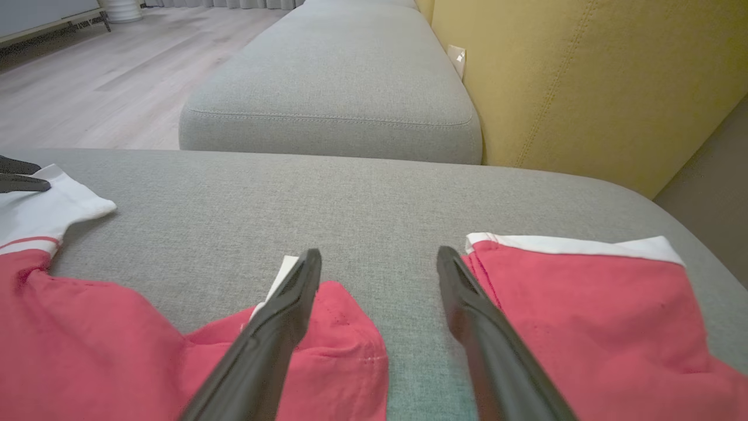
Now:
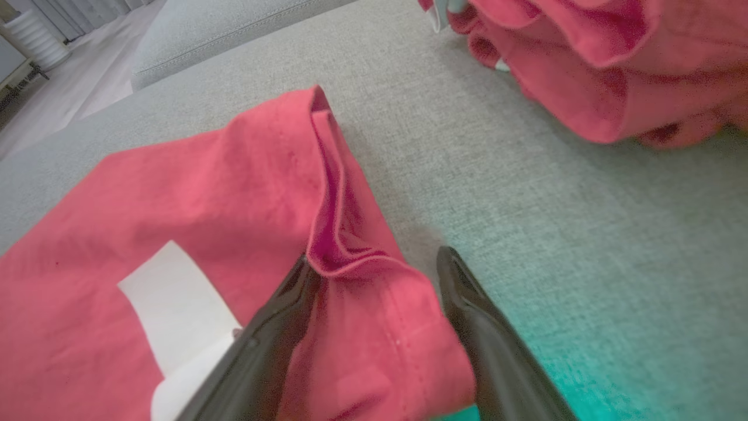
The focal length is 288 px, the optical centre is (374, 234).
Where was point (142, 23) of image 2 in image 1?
[219, 23]
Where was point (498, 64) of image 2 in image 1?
hidden
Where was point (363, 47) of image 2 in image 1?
[385, 257]
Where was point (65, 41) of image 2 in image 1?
[143, 5]
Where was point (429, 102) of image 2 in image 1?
[416, 366]
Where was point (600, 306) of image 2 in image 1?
out of view
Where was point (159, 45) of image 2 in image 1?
[221, 97]
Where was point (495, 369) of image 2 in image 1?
on the gripper
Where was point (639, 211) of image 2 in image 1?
out of view
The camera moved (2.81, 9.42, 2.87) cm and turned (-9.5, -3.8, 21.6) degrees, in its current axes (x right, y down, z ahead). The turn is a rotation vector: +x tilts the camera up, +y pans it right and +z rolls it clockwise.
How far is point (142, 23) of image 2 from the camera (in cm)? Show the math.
Same point in image 1: (219, 23)
Lens distortion: too large to triangulate
Depth by eye ≈ 217.5 cm
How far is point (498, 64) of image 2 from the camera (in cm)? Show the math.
Same point in image 1: hidden, so can't triangulate
Depth by eye ≈ 13.6 cm
